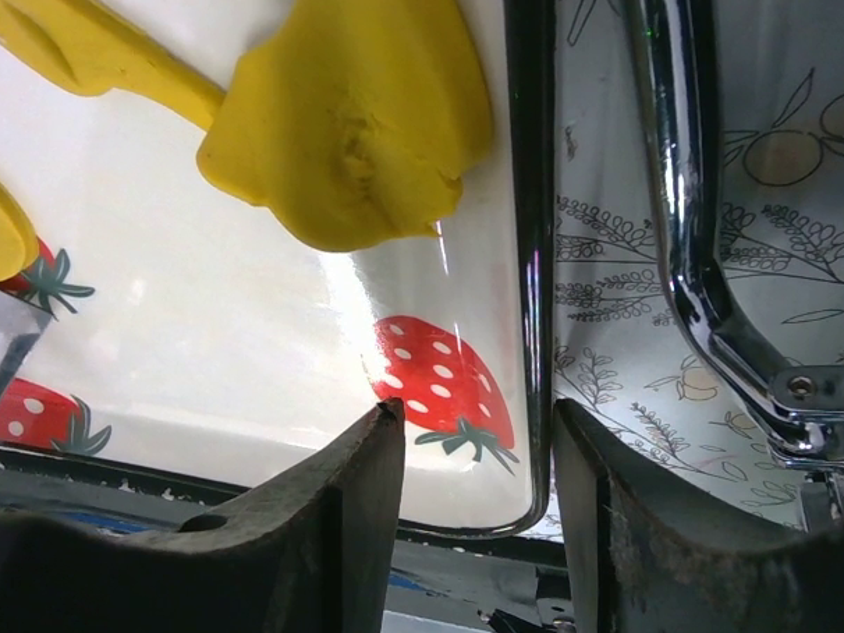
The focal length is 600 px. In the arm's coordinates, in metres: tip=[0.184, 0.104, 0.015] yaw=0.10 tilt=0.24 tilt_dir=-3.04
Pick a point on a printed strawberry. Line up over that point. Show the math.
Printed strawberry: at (436, 374)
Where the gripper would land: (485, 380)
Gap right in the picture: about -0.013 m
Gap up in the picture: about -0.003 m
Picture right, in the arm's axes = (cos(yaw), sin(yaw)) = (cos(0.10), sin(0.10)) = (0.995, 0.100)
Picture up, in the arm's axes = (-sin(yaw), cos(yaw)) = (-0.100, 0.995)
Move = gap right * picture right + gap up * picture up = -0.013 * (0.995, 0.100) + (-0.003) * (-0.100, 0.995) = (-0.013, -0.004) m
Target = tip + move = (0.184, 0.104) + (-0.013, -0.004) = (0.171, 0.100) m
Distance to move = sqrt((-0.013)^2 + (-0.004)^2) = 0.014 m
Lined up before the move (within 0.02 m)? 0.014 < 0.02, so yes
